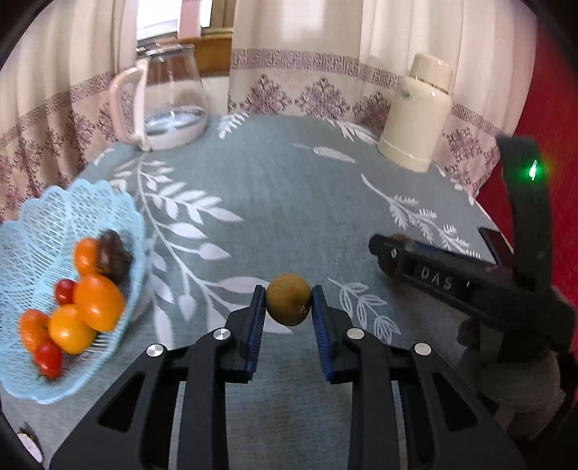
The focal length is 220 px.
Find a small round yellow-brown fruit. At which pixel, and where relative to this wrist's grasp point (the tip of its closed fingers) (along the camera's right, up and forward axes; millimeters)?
(288, 300), offset (1, 4, -25)

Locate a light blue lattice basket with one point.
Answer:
(90, 195)

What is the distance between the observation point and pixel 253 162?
0.310 m

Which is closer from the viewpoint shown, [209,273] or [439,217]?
[209,273]

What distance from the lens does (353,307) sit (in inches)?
6.72

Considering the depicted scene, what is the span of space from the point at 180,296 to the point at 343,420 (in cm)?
15.1

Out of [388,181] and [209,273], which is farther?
[388,181]

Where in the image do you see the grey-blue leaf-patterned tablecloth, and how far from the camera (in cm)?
(275, 195), 26.0 cm

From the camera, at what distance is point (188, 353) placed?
0.228ft

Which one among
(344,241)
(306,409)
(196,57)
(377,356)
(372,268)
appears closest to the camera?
(377,356)

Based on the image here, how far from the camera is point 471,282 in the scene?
7.7cm

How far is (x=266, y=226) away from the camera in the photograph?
8.81 inches

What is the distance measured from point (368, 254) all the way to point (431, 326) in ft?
0.318

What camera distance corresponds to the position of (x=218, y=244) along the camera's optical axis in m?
0.200

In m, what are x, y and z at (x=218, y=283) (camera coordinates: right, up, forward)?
(-0.055, -0.038, 0.172)

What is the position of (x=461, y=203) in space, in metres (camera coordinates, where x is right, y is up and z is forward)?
(0.333, 0.063, 0.324)

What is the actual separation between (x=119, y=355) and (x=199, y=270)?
0.102 m

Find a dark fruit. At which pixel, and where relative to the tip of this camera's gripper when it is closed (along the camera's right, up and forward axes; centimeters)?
(114,255), offset (-12.5, 2.1, -0.5)

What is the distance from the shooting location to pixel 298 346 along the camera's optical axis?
0.472 ft

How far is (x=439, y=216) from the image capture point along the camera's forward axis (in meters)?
0.281

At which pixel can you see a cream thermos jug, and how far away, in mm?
(419,112), 313 mm

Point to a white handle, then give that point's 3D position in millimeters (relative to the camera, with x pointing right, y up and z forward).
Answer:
[139, 108], at (-249, 216, 267)

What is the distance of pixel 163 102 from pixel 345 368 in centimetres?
44.4
